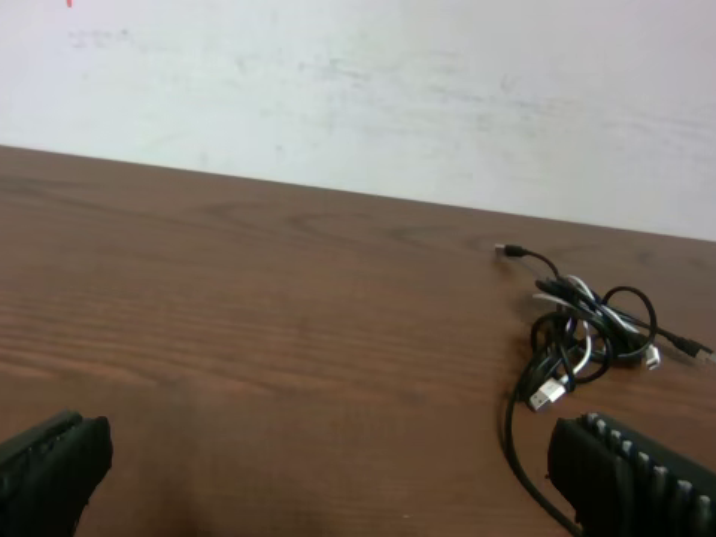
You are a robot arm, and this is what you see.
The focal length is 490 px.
depth reading for the spot at pixel (12, 324) (cm) = 32.0
nearer the camera, the spot at pixel (79, 478) or the spot at pixel (325, 97) = spot at pixel (79, 478)
distance from camera to the spot at pixel (658, 42) (cm) = 58.4
lens-to-spot at pixel (484, 211) distance (cm) = 66.6
depth at the spot at pixel (355, 205) (cm) = 59.9
the spot at pixel (143, 422) camera distance (cm) = 27.9
Euclidean the spot at pixel (658, 42)–the spot at pixel (12, 324) (cm) = 71.6
